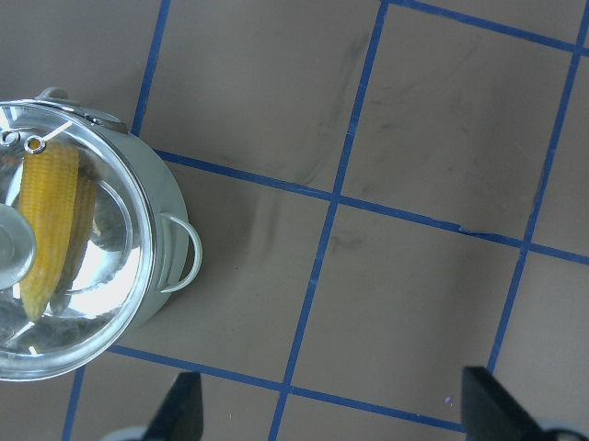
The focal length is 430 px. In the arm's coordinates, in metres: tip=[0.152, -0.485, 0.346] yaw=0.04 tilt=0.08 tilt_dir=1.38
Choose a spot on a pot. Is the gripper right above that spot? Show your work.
Pot: at (97, 233)
Going straight down, the gripper lands at: (302, 264)
Offset right in the picture ≈ -0.216 m
Offset up in the picture ≈ 0.043 m
Picture right, in the arm's axes = (cos(yaw), sin(yaw)) = (cos(0.04), sin(0.04)) = (0.999, 0.040)
Picture up, in the arm's axes = (-sin(yaw), cos(yaw)) = (-0.040, 0.999)
Move = offset right × picture right + offset up × picture up = -0.216 × (0.999, 0.040) + 0.043 × (-0.040, 0.999) = (-0.218, 0.034) m
Target = tip + move = (0.152, -0.485) + (-0.218, 0.034) = (-0.066, -0.451) m
Distance to move = √((-0.218)² + 0.034²) = 0.221 m
Lined up (within 0.02 m)? 0.221 ≥ 0.02, so no
